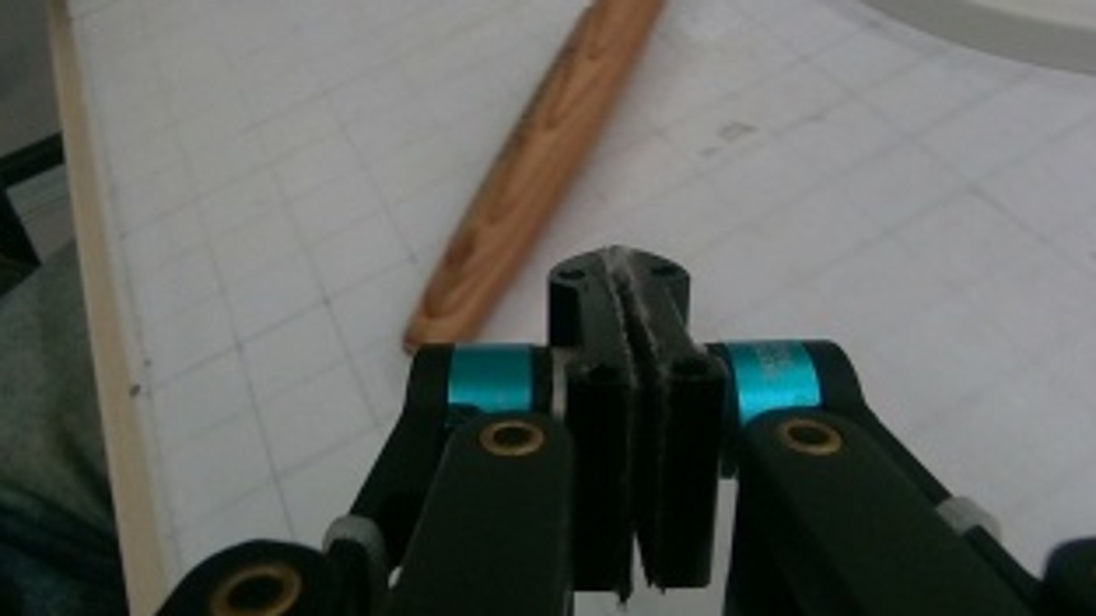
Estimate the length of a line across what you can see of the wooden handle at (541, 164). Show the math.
Physical size: about 1.7 cm
Edges: (508, 144), (568, 180)
Size in the image = sqrt((568 - 508)^2 + (180 - 144)^2) = 70 px
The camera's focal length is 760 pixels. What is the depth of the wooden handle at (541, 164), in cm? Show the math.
Distance from the camera = focal length * physical size / size in the image = 760 * 1.7 / 70 = 18.5 cm
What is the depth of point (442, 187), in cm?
20.3
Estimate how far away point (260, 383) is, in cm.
17.7
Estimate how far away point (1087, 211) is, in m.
0.163
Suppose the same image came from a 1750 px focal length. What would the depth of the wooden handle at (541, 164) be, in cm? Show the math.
Distance from the camera = focal length * physical size / size in the image = 1750 * 1.7 / 70 = 42.5 cm
